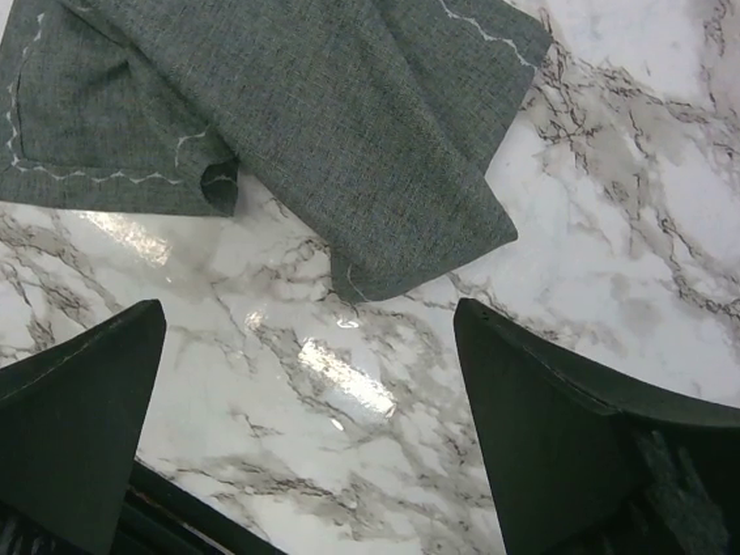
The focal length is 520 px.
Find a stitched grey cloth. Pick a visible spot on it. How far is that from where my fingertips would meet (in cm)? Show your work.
Where the fingertips would meet: pixel (306, 311), depth ≈ 14.9 cm
Stitched grey cloth: pixel (326, 58), depth ≈ 25.0 cm
Forward = object depth - fingertip depth = 25.0 - 14.9 = 10.1 cm
Right of the fingertips ≈ 0.5 cm
Down from the fingertips ≈ -11.0 cm
Distance = √(forward² + right² + down²) = √(10.1² + 0.5² + (-11.0)²) = 14.9 cm
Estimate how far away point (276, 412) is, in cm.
31.7
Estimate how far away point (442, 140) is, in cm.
24.9
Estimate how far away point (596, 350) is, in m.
0.317
